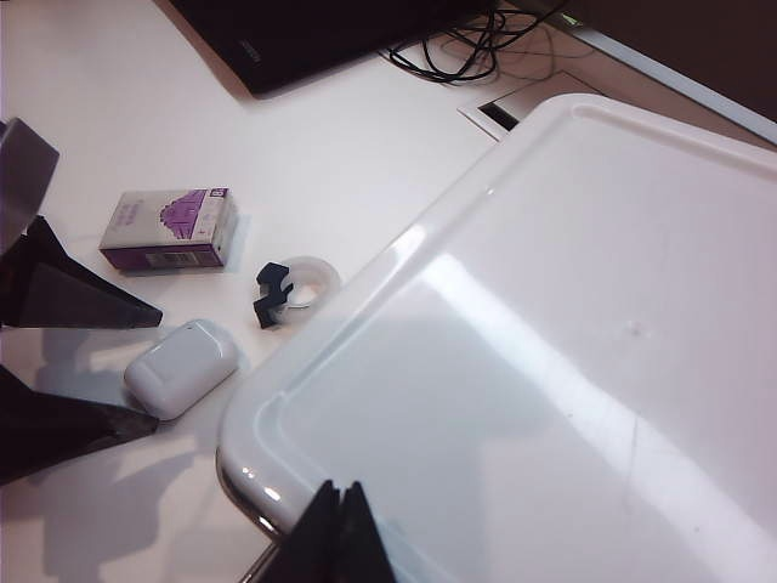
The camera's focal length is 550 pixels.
From the tips of the fingers, how far forward along the approach axis is the purple-and-white box near (169, 230)?
A: 13.7 cm B: 26.0 cm
Answer: B
Is the purple-and-white box near (169, 230) left or right of the robot hand?
A: right B: left
Answer: B
